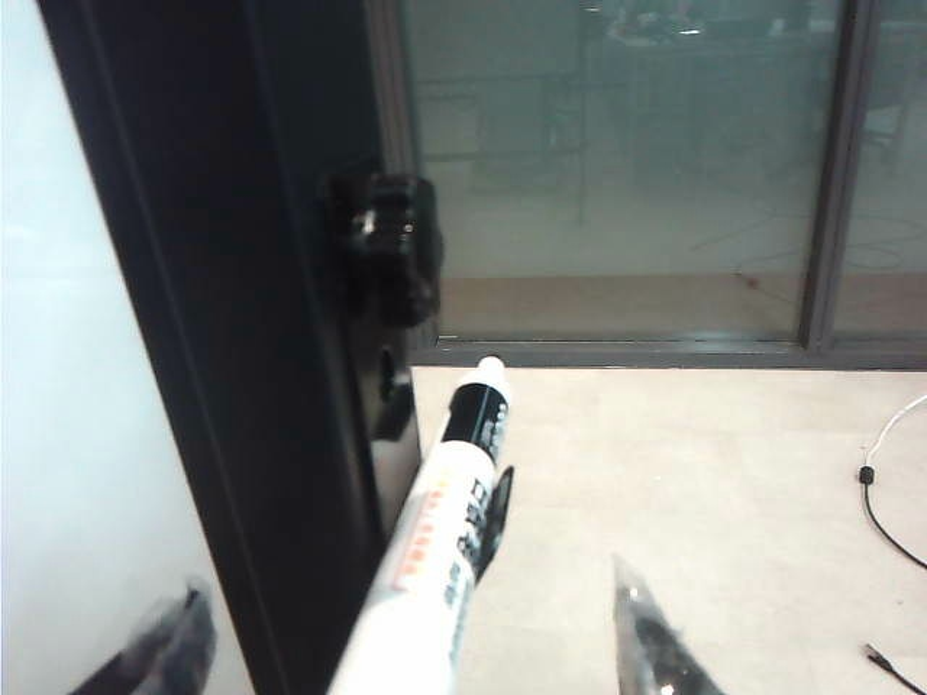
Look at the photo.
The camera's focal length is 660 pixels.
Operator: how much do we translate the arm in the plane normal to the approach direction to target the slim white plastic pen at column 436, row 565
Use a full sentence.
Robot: To center the slim white plastic pen at column 436, row 565 on the tool axis, the gripper moves 0.1 in right and 0.2 in up.
